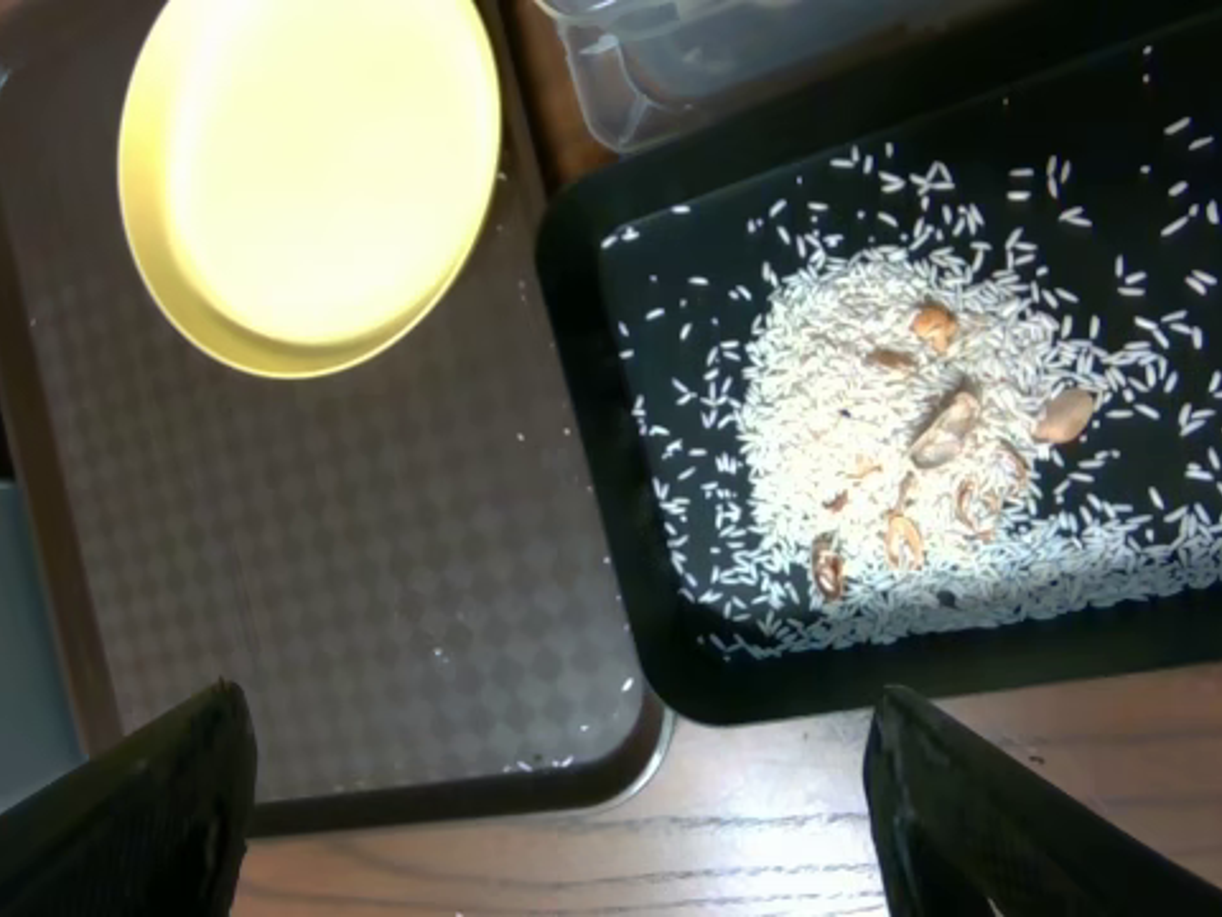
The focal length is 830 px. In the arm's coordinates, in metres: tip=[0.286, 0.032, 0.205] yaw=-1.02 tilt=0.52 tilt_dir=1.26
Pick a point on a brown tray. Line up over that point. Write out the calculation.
Brown tray: at (322, 538)
Spot straight below the gripper: (764, 532)
Error right in the image: about -0.187 m
Error up in the image: about -0.013 m
Image right, in the arm's axes = (cos(yaw), sin(yaw)) = (cos(-1.02), sin(-1.02)) = (0.523, -0.852)
Image up, in the arm's axes = (-sin(yaw), cos(yaw)) = (0.852, 0.523)
Move = error right * image right + error up * image up = -0.187 * (0.523, -0.852) + (-0.013) * (0.852, 0.523) = (-0.109, 0.153) m
Target = tip + move = (0.286, 0.032) + (-0.109, 0.153) = (0.177, 0.185) m
Distance to move = sqrt((-0.109)^2 + 0.153^2) = 0.188 m
Lined up to begin with (within 0.02 m)? 0.188 >= 0.02, so no
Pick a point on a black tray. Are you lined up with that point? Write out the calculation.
Black tray: at (945, 90)
Spot straight below the gripper: (764, 532)
Error right in the image: about 0.056 m
Error up in the image: about 0.145 m
Image right, in the arm's axes = (cos(yaw), sin(yaw)) = (cos(-1.02), sin(-1.02)) = (0.523, -0.852)
Image up, in the arm's axes = (-sin(yaw), cos(yaw)) = (0.852, 0.523)
Move = error right * image right + error up * image up = 0.056 * (0.523, -0.852) + 0.145 * (0.852, 0.523) = (0.153, 0.028) m
Target = tip + move = (0.286, 0.032) + (0.153, 0.028) = (0.439, 0.060) m
Distance to move = sqrt(0.153^2 + 0.028^2) = 0.156 m
Lined up (within 0.02 m)? 0.156 >= 0.02, so no
